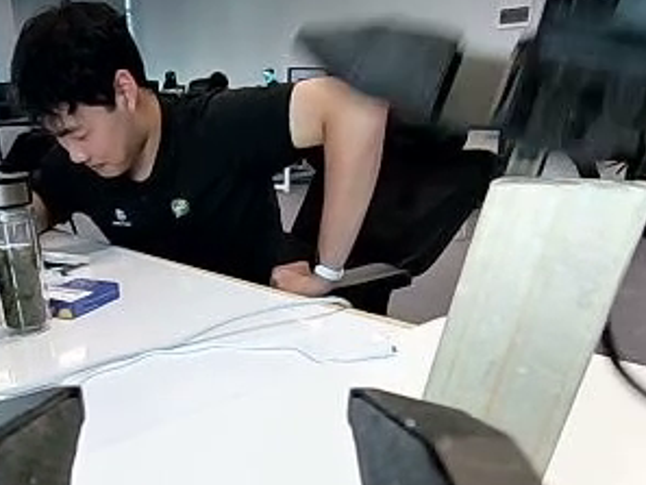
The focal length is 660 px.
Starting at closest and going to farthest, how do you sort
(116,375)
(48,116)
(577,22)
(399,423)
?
(399,423)
(577,22)
(116,375)
(48,116)

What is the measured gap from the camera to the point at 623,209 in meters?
0.147

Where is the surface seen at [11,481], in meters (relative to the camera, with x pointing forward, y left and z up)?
(0.067, 0.035, -0.027)

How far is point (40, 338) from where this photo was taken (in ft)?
2.366

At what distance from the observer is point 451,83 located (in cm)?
23.1

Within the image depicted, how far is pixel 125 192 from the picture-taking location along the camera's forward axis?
3.824ft

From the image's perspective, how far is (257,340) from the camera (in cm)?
72.1

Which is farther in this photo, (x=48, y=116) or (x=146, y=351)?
(x=48, y=116)

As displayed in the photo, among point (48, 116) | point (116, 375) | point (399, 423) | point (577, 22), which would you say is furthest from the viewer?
point (48, 116)

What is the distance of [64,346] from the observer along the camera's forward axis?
0.689 metres

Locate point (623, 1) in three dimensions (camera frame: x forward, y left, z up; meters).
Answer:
(0.194, -0.073, 0.058)

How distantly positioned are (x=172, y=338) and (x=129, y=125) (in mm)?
438

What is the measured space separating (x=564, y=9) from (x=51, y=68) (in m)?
0.875

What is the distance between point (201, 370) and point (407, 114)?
18.18 inches

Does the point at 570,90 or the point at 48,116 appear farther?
the point at 48,116

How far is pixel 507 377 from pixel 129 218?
1.100m

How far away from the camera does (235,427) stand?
1.717ft

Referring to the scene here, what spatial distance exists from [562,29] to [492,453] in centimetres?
15.3

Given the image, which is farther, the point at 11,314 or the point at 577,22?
the point at 11,314

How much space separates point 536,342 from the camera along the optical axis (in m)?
0.150

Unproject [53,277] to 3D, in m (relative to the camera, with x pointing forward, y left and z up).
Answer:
(0.908, 0.387, -0.045)

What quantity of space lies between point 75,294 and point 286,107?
44.5cm

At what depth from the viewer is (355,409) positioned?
10.2cm
